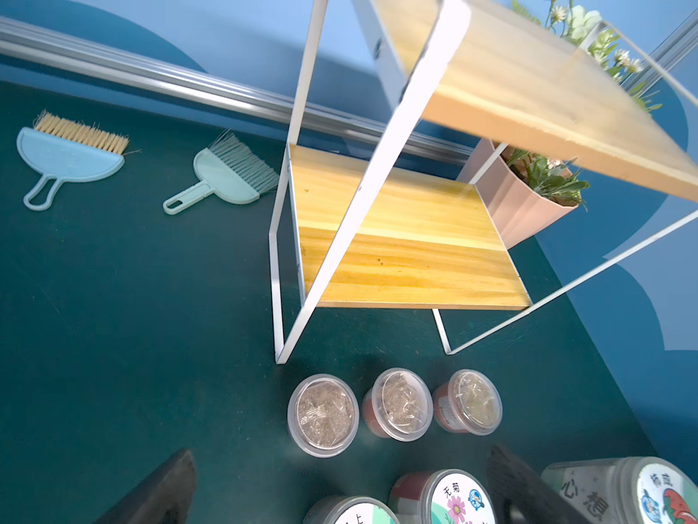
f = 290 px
Taking 8.7 in as the threshold, is the point at (222, 233) beyond it from the camera? Write 1 for yes and 0 for no.
1
Taking 10 in as the threshold, is the point at (543, 105) beyond it from the camera? Write 1 for yes and 0 for no.
0
Taking 31 in as the threshold, is the point at (488, 284) beyond it from the camera? Write 1 for yes and 0 for no.
0
Taking 10 in as the threshold, is the point at (535, 125) beyond it from the camera? Write 1 for yes and 0 for no.
0
Taking 20 in as the threshold, is the point at (73, 298) beyond it from the camera? Write 1 for yes and 0 for no.
0
